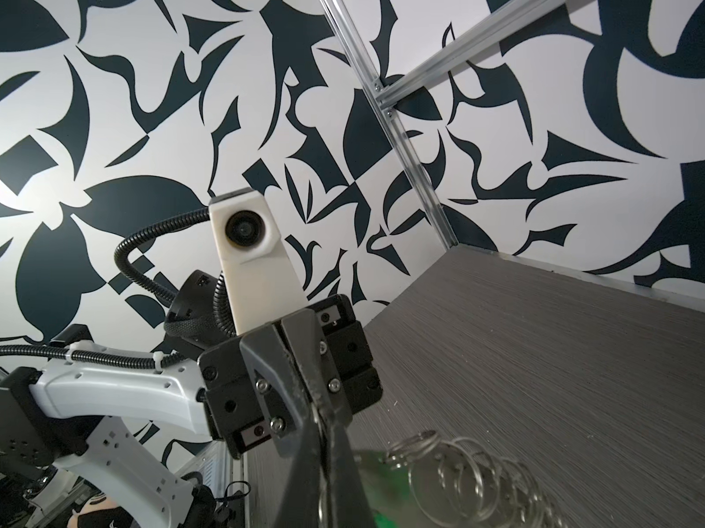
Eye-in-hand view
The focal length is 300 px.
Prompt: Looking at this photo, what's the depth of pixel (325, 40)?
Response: About 0.68 m.

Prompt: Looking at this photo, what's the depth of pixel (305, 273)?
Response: About 0.77 m.

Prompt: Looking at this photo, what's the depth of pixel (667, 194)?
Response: About 0.41 m.

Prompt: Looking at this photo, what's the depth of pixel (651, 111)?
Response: About 0.37 m.

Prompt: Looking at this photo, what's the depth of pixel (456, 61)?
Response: About 0.49 m.

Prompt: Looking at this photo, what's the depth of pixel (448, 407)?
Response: About 0.49 m.

